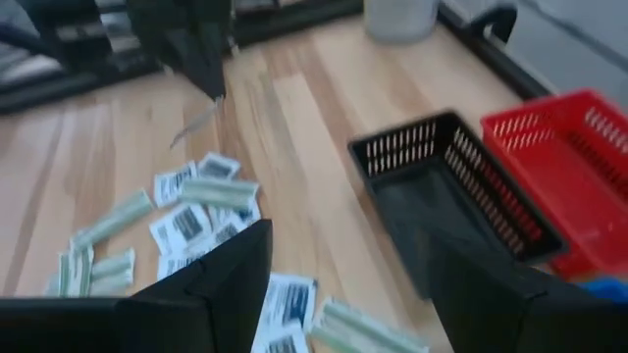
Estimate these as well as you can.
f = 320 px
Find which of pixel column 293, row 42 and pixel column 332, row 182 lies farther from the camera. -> Pixel column 293, row 42 sits farther back.
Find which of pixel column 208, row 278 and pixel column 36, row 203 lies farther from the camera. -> Pixel column 36, row 203 sits farther back.
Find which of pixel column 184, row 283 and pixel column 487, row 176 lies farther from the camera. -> Pixel column 487, row 176 sits farther back.
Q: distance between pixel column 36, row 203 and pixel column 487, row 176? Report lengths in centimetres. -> The distance is about 49.4 cm.
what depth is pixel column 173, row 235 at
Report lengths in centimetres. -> Depth: 32.5 cm.
